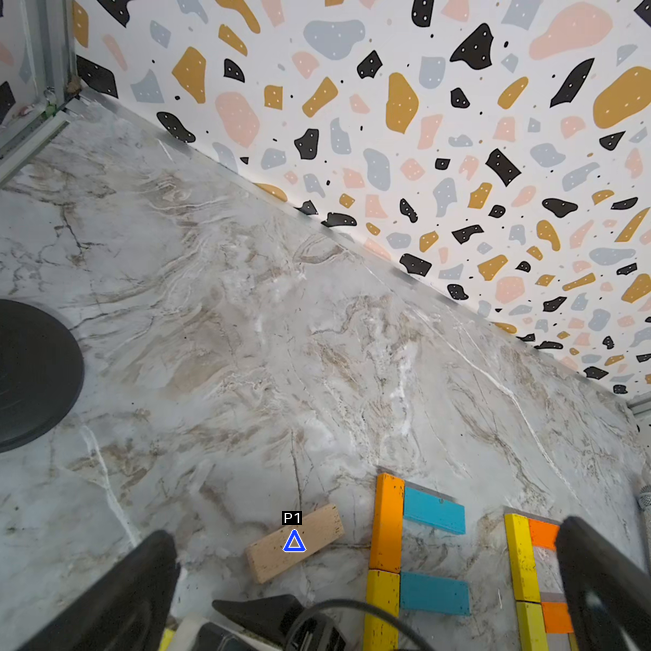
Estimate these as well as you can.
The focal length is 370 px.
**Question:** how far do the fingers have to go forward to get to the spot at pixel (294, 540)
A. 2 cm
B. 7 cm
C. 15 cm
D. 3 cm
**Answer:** C.

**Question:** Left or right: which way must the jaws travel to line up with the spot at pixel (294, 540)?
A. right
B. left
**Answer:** B.

